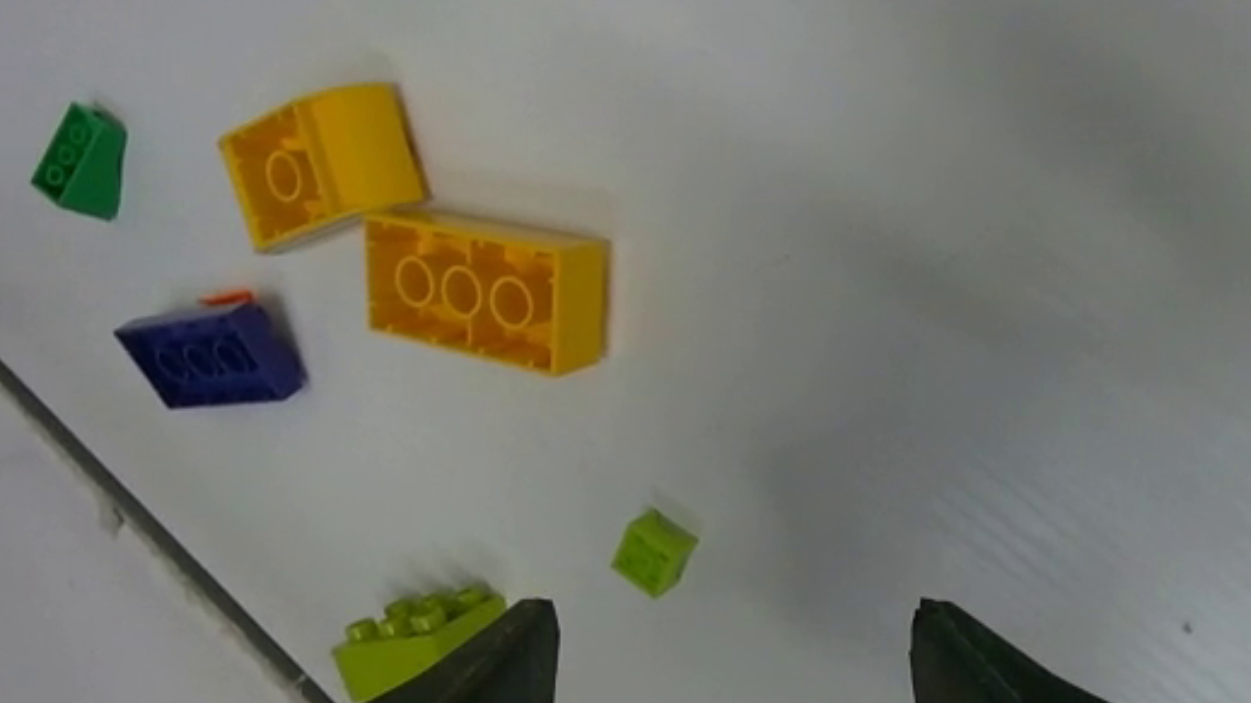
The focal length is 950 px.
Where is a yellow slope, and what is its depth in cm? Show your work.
Location: (322, 155)
Edge pixels: (302, 96), (342, 223)
Apparent span = √((342 − 302)² + (223 − 96)²) = 133 px
Actual span ≈ 3.3 cm
Distance = focal length × actual span / apparent span = 950 × 3.3 / 133 = 23.6 cm
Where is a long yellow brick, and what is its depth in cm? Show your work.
Location: (486, 293)
Edge pixels: (472, 357), (497, 224)
Apparent span = √((497 − 472)² + (357 − 224)²) = 135 px
Actual span ≈ 3.5 cm
Distance = focal length × actual span / apparent span = 950 × 3.5 / 135 = 24.6 cm
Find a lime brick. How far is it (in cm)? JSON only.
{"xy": [419, 631], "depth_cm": 28.1}
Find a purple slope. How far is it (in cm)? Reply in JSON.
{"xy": [208, 353], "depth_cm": 30.1}
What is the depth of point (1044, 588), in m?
0.217
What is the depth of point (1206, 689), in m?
0.207
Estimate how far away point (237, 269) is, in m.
0.307
